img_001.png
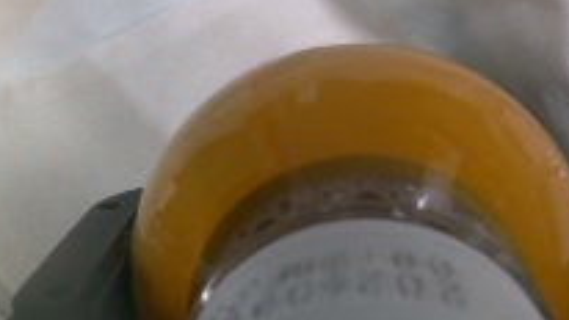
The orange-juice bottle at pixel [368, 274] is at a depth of 5.6 cm.
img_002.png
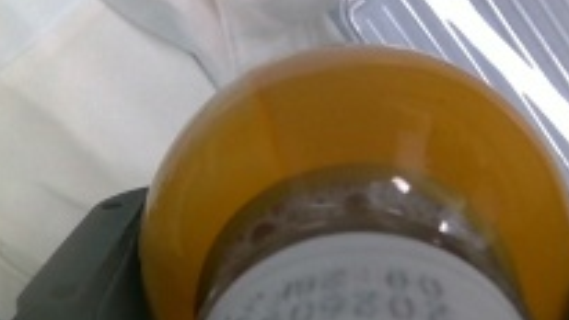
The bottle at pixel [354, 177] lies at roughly 7.4 cm from the camera.
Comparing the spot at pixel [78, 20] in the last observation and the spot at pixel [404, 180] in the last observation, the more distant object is the spot at pixel [78, 20] in the last observation.
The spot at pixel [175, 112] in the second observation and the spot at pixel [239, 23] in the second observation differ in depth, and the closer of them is the spot at pixel [239, 23] in the second observation.
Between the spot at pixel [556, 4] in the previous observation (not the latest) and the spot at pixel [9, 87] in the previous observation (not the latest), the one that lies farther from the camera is the spot at pixel [9, 87] in the previous observation (not the latest).
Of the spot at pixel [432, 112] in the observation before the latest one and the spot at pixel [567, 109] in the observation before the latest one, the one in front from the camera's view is the spot at pixel [432, 112] in the observation before the latest one.
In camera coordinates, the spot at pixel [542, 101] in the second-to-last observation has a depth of 13.1 cm.
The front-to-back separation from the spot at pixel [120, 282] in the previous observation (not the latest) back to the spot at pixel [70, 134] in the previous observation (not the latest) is 11.4 cm.
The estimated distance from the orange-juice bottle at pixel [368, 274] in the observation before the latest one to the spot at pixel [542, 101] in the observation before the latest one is 9.2 cm.
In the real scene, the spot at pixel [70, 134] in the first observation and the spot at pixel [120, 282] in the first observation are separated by 12.6 cm, point to point.
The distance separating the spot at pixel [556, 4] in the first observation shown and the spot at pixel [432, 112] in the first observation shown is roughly 5.8 cm.
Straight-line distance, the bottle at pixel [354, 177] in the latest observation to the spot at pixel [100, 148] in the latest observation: 27.9 cm.
